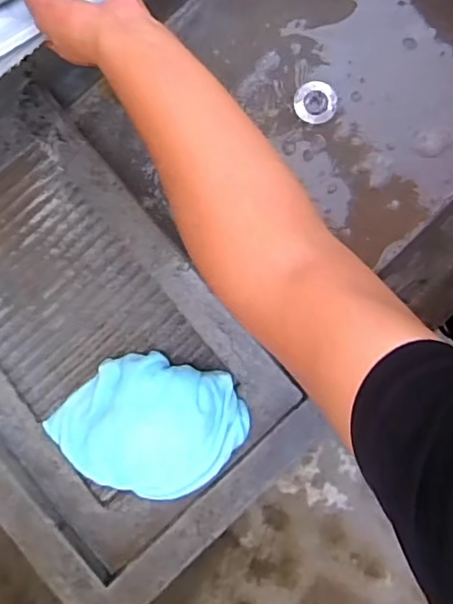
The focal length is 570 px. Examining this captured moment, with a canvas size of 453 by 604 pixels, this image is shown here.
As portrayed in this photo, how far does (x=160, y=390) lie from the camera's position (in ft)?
1.89

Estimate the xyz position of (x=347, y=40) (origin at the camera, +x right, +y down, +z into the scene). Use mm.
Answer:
(165, -356, 712)

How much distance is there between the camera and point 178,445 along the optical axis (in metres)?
0.59

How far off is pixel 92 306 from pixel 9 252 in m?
0.11

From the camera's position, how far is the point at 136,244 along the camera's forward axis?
0.61 m

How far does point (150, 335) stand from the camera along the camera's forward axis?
2.031 feet

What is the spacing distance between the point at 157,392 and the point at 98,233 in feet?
0.58

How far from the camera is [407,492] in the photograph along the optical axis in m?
0.30

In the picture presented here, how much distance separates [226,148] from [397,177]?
1.377ft

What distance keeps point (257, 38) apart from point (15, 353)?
1.620 feet

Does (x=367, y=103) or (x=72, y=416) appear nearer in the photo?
(x=72, y=416)

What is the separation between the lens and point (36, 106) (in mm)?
626

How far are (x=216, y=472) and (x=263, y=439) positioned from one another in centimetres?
5.5

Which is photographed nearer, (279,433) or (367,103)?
(279,433)

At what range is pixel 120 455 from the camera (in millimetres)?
599

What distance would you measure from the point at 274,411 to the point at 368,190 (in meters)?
0.31

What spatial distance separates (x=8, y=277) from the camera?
634mm

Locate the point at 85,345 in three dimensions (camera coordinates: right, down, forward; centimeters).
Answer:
(-14.9, 3.7, 62.9)

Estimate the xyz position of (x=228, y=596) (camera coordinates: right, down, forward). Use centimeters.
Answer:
(0.7, 63.3, 145.7)

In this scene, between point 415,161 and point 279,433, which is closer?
point 279,433

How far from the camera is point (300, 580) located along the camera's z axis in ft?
4.73
